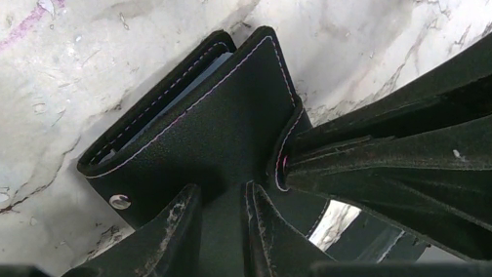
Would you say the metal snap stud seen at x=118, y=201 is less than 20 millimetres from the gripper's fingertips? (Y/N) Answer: N
